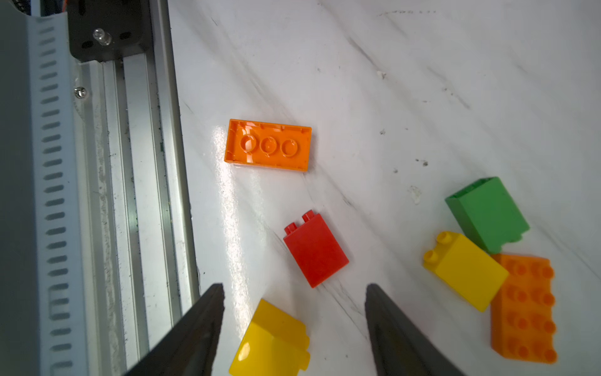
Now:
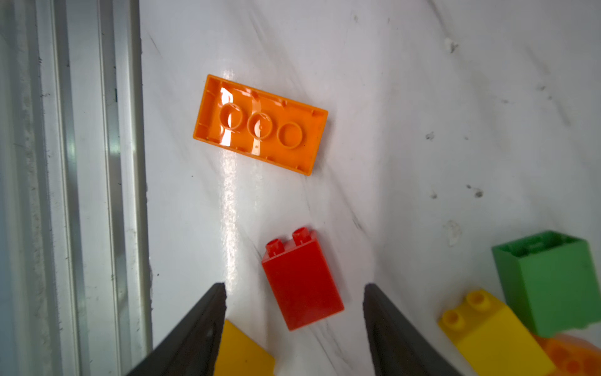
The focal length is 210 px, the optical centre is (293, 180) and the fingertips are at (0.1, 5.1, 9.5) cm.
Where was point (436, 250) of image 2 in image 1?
[407, 209]
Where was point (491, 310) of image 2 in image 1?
[451, 241]
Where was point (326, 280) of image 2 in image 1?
[332, 243]
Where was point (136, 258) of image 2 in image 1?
[185, 263]
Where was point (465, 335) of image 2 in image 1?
[439, 263]
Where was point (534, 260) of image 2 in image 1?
[469, 196]
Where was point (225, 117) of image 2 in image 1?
[244, 144]
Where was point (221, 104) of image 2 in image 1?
[240, 136]
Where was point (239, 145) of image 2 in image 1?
[256, 160]
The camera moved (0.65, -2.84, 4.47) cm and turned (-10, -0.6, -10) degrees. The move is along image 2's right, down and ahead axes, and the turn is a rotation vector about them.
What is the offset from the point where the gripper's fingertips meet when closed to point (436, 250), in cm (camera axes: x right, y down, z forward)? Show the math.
In image 1: (407, 209)
Lens distortion: small
Without the rotation = (407, 209) rotated by (10, 0.6, 10) degrees = (404, 192)
Disparity in y = 192 − 250 = -58 px
Pixels from centre = 192 − 180 = 12 px
Depth = (focal length × move down − pixels from centre × move ahead) ÷ disparity = (210 × (-2.84) − 12 × 4.47) ÷ (-58) = (-596.4 − 53.64) ÷ (-58) = -650.04 ÷ (-58) = 11.2 cm
Right of the camera ≈ 7.7 cm
Down from the camera ≈ 3.5 cm
From the fingertips = (right, down, depth) − fingertips = (7.7, 3.5, 11.2) − (0.1, 5.1, 9.5) = (7.6, -1.6, 1.7) cm
Would closing now pinch that exact spot? no
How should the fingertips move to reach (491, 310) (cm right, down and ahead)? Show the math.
In image 1: (451, 241)
Lens distortion: small
Without the rotation = (451, 241) rotated by (10, 0.6, 10) degrees = (438, 229)
Disparity in y = 229 − 310 = -81 px
Pixels from centre = 229 − 180 = 49 px
Depth = (focal length × move down − pixels from centre × move ahead) ÷ disparity = (210 × (-2.84) − 49 × 4.47) ÷ (-81) = (-596.4 − 219.03) ÷ (-81) = -815.43 ÷ (-81) = 10.1 cm
Right of the camera ≈ 9.5 cm
Down from the camera ≈ 5.9 cm
From the fingertips = (right, down, depth) − fingertips = (9.5, 5.9, 10.1) − (0.1, 5.1, 9.5) = (9.4, 0.8, 0.6) cm
Would closing now pinch that exact spot? no
